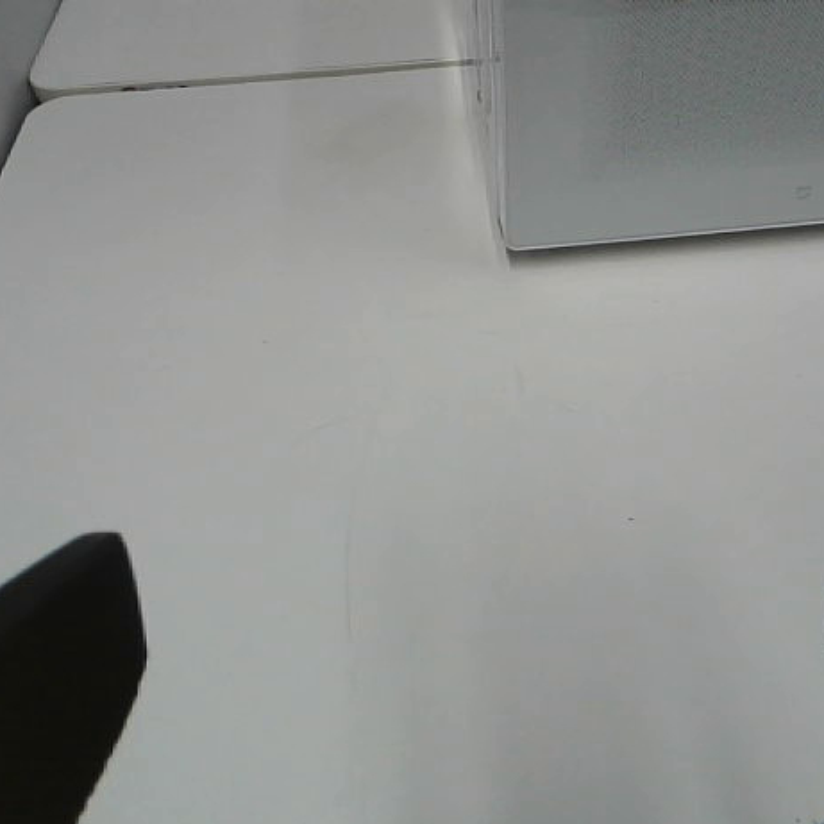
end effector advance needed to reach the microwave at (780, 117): 395 mm.
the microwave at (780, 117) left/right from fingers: Right 163 mm.
